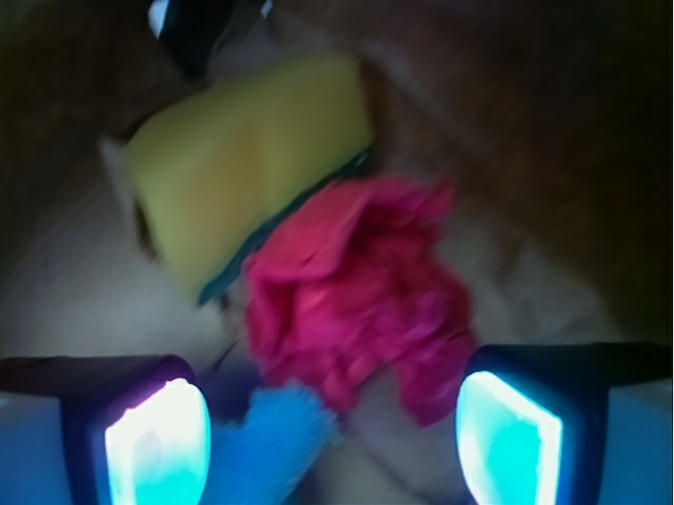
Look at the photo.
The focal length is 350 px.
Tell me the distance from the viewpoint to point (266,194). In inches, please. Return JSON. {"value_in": 2.8}
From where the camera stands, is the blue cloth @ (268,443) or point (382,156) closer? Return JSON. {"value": "blue cloth @ (268,443)"}
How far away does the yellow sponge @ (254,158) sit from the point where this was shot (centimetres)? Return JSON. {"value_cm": 7.0}
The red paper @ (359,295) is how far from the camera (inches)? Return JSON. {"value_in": 2.4}
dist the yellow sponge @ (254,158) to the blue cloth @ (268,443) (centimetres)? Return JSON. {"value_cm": 5.9}
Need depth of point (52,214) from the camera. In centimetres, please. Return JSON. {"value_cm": 10.1}
